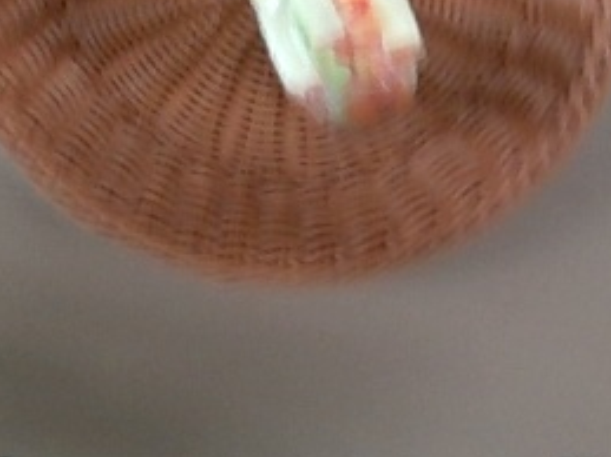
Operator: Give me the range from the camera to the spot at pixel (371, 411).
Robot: Somewhere near 0.507 meters.
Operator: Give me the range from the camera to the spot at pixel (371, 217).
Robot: Somewhere near 0.425 meters.
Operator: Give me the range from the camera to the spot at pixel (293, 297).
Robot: Somewhere near 0.482 meters.
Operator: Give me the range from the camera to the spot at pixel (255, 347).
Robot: Somewhere near 0.495 meters.
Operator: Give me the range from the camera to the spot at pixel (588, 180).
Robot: Somewhere near 0.445 meters.
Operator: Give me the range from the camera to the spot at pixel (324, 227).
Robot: Somewhere near 0.428 meters.
